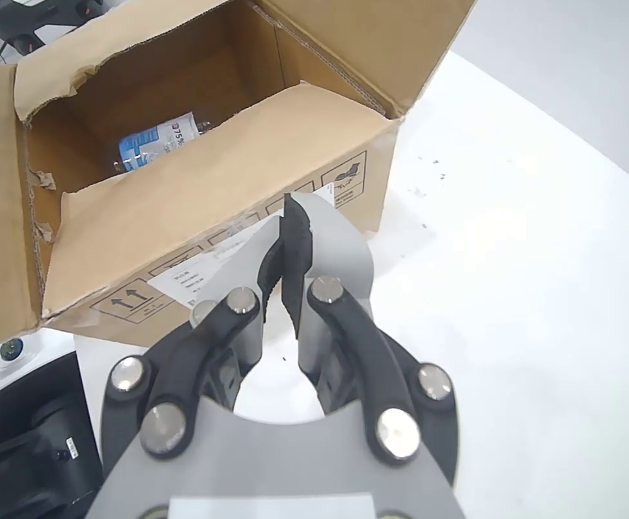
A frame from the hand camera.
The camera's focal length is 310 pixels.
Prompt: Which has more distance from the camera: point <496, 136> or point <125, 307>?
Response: point <496, 136>

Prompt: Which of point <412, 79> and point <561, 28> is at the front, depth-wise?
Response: point <412, 79>

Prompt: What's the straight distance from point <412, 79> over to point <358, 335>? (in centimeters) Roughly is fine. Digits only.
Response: 15

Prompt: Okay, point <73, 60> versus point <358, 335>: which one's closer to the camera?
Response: point <358, 335>

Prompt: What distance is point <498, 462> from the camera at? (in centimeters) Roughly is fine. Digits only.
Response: 26

